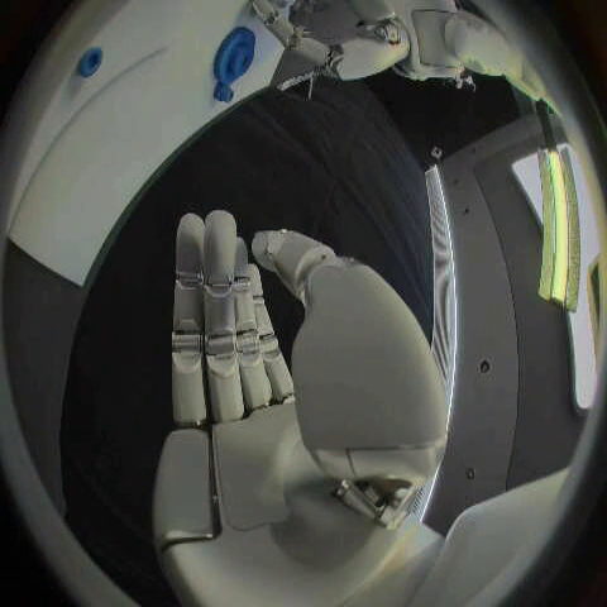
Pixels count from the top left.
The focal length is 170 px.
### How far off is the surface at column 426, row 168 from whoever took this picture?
The distance from the camera to the surface at column 426, row 168 is 1.9 metres.

